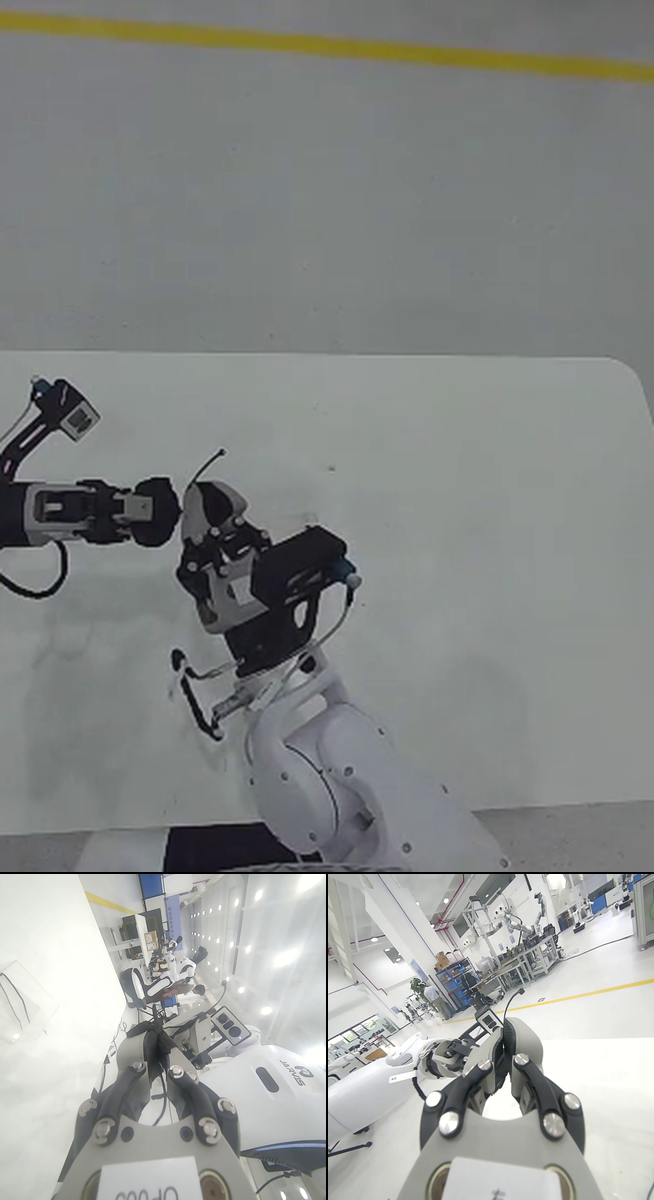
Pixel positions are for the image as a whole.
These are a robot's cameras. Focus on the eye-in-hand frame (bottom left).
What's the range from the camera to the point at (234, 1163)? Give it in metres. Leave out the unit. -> 0.053
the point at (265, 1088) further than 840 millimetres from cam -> Nope
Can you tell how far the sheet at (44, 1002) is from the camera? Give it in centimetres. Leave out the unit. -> 29.3
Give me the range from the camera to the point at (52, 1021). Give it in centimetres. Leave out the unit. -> 30.7
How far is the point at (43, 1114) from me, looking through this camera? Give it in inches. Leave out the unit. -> 10.3
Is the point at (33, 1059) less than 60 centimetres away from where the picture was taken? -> Yep
